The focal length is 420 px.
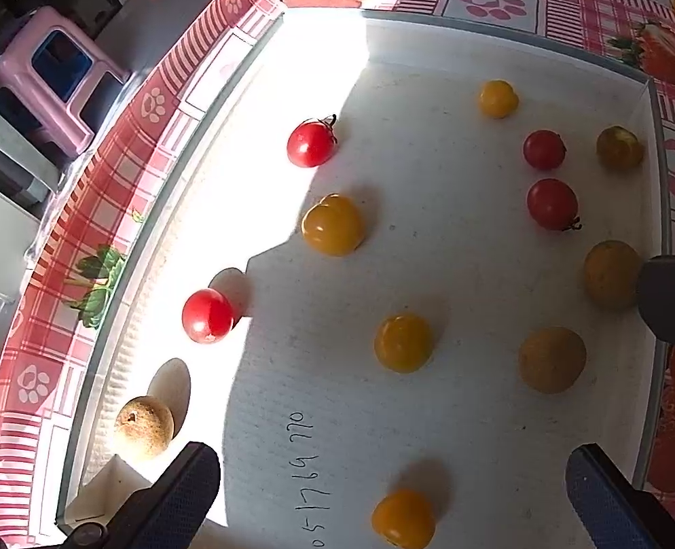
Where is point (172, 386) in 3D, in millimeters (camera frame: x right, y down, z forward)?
(-73, 47, 169)

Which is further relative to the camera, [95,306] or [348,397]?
[95,306]

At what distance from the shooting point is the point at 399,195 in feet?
0.599

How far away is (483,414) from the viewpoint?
142mm

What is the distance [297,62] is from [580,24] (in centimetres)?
19.5

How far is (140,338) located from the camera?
0.175m

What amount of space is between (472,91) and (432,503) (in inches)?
7.84

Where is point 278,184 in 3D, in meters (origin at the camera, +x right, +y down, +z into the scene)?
(-0.029, -0.043, 0.197)

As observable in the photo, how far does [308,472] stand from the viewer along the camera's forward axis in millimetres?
145

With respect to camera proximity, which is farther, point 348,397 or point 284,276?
point 284,276

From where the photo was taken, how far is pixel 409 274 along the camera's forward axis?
0.167m

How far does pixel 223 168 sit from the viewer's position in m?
0.204

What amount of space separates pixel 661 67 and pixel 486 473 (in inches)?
10.92

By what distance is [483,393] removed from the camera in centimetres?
14.4

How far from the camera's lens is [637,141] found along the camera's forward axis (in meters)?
0.155

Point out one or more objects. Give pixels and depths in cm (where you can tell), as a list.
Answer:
- white tray (652,187): 14.1 cm
- pink stool (55,72)

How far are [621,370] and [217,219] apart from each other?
0.192 meters

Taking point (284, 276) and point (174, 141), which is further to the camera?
point (174, 141)
